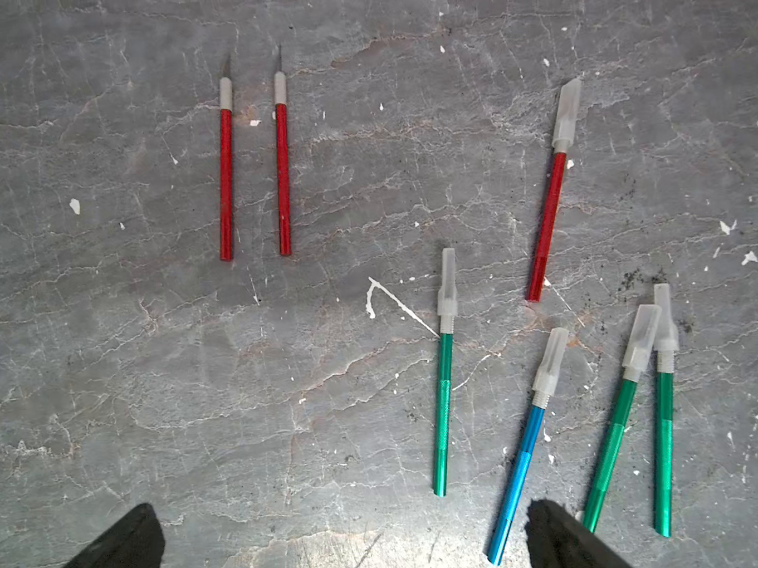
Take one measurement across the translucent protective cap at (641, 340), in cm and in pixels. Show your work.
True size ≈ 4.7 cm
Edges: (630, 380), (652, 304)
Size in the image = √((652 - 630)² + (380 - 304)²) = 79 px
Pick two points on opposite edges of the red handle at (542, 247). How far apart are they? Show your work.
True size ≈ 9.3 cm
Edges: (533, 301), (560, 152)
Size in the image = √((560 - 533)² + (301 - 152)²) = 151 px
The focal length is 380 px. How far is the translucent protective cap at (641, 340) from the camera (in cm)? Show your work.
Distance from the camera = focal length × true size / size in the image = 380 × 4.7 / 79 = 22.6 cm
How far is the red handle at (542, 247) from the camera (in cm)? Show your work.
Distance from the camera = focal length × true size / size in the image = 380 × 9.3 / 151 = 23.4 cm
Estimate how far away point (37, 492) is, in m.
0.234
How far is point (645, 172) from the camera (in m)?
0.254
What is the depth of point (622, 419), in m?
0.233
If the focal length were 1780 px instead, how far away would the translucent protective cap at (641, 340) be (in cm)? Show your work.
Distance from the camera = focal length × true size / size in the image = 1780 × 4.7 / 79 = 105.9 cm
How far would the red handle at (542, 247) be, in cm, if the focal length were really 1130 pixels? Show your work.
Distance from the camera = focal length × true size / size in the image = 1130 × 9.3 / 151 = 69.6 cm
